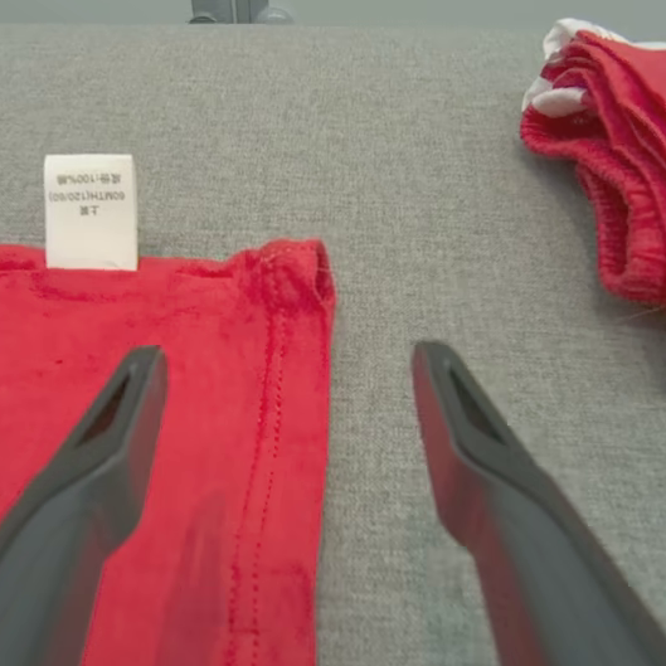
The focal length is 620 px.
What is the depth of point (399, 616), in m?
0.13
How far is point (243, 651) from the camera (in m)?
0.12
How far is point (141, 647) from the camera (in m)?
0.13
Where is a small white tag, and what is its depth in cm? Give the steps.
Position in the image: (90, 180)
Edges: (91, 155), (91, 268)
Size in pixels = 268 - 155 = 113 px
Real size ~ 3.2 cm
Depth = focal length * real size / size in pixels = 620 * 3.2 / 113 = 17.6 cm
